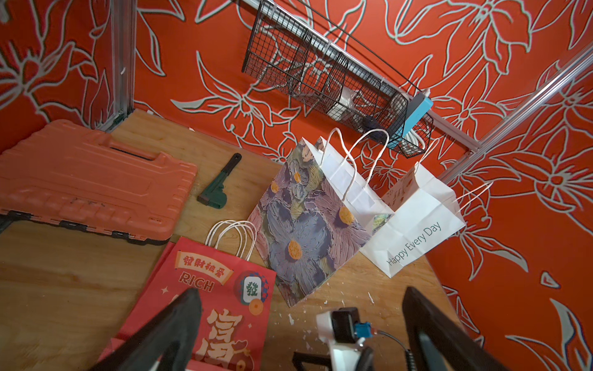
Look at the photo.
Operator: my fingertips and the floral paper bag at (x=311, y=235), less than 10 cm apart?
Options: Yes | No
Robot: No
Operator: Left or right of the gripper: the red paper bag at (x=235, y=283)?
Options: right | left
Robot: left
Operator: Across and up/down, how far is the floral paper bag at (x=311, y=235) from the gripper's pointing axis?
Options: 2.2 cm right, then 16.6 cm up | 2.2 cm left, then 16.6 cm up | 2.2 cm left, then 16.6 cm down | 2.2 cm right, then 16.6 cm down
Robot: 2.2 cm right, then 16.6 cm down
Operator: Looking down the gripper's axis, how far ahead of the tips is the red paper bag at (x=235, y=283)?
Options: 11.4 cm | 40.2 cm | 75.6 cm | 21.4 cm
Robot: 21.4 cm
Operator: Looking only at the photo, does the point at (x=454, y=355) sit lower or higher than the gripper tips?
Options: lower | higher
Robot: lower
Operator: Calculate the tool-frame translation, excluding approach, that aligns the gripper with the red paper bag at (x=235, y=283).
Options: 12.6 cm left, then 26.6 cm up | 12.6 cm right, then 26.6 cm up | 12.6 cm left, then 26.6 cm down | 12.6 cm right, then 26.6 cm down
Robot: 12.6 cm left, then 26.6 cm down
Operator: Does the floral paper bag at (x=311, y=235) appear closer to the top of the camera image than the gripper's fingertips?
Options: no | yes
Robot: yes
